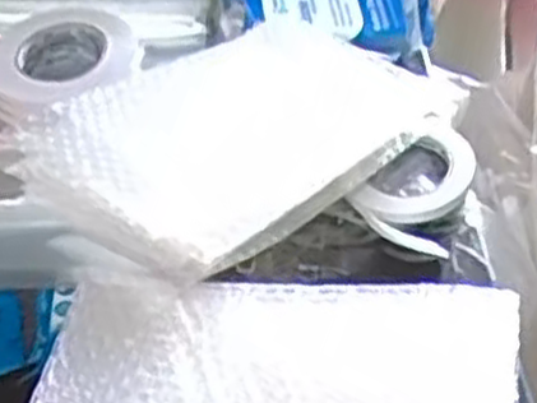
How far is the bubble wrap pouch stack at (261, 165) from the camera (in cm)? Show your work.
Endpoints: (76, 231), (443, 81)
Real span ~ 31.7 cm
Span in pixels = sqrt((443 - 76)**2 + (231 - 81)**2) = 396 px
Focal length ~ 1000 px
Depth = focal length * real span / span in pixels = 1000 * 31.7 / 396 = 80.1 cm
